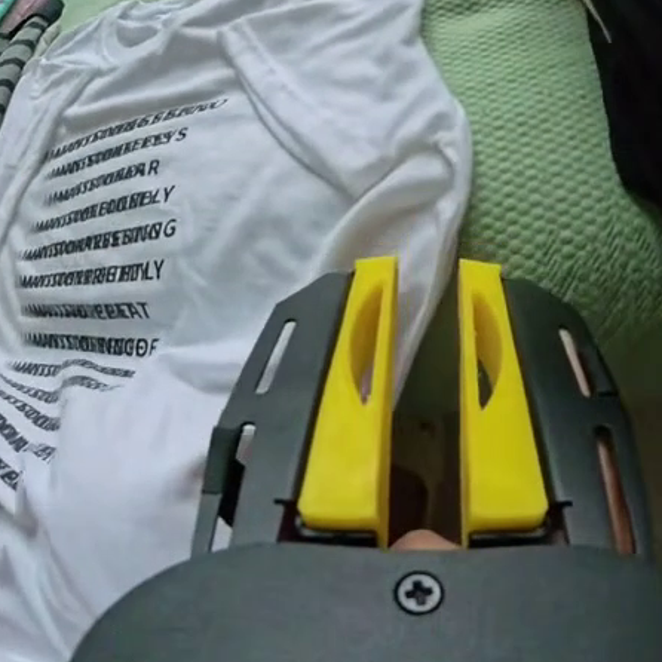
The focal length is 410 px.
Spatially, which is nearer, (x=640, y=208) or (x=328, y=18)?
(x=640, y=208)

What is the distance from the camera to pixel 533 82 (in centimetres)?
19.6

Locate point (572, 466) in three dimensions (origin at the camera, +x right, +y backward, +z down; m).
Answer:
(0.040, -0.062, 0.025)

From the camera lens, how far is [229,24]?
0.297 meters

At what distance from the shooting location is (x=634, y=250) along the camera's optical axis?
0.540ft

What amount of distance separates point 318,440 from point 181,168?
26.0cm

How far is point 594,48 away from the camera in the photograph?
0.182 meters

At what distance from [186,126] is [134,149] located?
5.3cm

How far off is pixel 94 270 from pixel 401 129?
0.806ft

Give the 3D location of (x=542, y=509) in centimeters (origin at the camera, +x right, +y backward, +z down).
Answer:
(3.3, -5.9, 3.0)

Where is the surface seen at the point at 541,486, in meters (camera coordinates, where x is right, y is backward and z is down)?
(0.034, -0.062, 0.027)

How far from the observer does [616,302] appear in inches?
6.84

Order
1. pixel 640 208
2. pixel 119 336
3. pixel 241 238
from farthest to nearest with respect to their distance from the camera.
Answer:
pixel 119 336
pixel 241 238
pixel 640 208

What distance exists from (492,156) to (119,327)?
27.0 centimetres

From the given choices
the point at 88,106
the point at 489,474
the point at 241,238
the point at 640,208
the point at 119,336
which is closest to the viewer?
the point at 489,474

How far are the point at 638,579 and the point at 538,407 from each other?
0.121 ft

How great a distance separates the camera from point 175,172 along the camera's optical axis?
27.6cm

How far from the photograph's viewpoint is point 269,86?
26.8 cm

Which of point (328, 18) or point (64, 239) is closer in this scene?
point (328, 18)

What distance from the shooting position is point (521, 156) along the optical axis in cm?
18.9

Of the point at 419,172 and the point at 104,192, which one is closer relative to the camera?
the point at 419,172

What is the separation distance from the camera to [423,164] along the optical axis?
0.203m

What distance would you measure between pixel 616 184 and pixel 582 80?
0.247 ft
